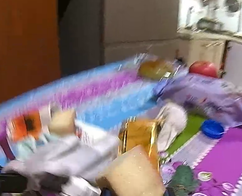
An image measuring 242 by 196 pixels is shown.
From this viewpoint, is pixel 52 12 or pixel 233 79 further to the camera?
pixel 233 79

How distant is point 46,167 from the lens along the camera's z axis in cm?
14.4

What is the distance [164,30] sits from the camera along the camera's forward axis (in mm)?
1043

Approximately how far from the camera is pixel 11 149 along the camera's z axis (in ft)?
0.861

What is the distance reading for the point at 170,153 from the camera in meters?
0.245

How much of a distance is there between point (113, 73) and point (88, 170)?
0.421m

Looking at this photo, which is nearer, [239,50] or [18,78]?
[18,78]

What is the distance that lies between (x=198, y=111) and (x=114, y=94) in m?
0.181

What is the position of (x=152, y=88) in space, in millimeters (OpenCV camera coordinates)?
(72, -24, 452)

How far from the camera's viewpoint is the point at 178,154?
0.795 feet

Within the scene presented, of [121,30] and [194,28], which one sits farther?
[194,28]

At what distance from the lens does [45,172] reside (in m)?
0.142

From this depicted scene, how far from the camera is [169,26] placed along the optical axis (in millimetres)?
1063

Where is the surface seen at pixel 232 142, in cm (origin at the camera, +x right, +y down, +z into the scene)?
(17.3, 6.3, 26.1)

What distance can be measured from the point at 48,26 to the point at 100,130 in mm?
761

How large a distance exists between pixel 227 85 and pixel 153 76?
0.657 ft

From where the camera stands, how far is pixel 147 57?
60.5 cm
